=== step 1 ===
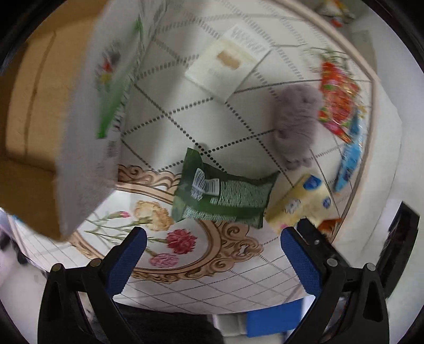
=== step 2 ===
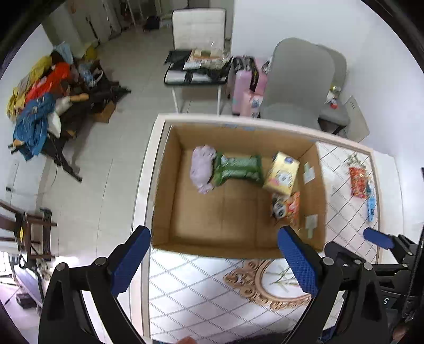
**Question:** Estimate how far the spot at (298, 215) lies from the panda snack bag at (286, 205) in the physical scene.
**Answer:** 78 mm.

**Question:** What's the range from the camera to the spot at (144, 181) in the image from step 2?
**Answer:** 420 mm.

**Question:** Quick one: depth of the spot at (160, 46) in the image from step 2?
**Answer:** 1830 mm.

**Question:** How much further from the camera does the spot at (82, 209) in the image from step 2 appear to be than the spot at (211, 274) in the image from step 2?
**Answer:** 753 mm.

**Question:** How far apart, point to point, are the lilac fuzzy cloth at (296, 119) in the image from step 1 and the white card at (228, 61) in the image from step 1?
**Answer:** 110 mm.

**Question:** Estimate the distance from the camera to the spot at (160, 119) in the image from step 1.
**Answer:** 155 mm.

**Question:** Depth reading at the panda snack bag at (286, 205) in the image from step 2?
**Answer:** 341 mm.

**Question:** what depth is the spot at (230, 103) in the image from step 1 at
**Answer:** 161 mm.

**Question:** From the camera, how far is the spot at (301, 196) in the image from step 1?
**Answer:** 211 mm.

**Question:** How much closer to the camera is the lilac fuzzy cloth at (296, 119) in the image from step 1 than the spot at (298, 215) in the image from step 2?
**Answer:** 203 mm.

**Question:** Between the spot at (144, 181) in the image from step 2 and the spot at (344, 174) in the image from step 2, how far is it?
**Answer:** 638 mm.

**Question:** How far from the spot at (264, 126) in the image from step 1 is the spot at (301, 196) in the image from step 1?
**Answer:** 115 mm.

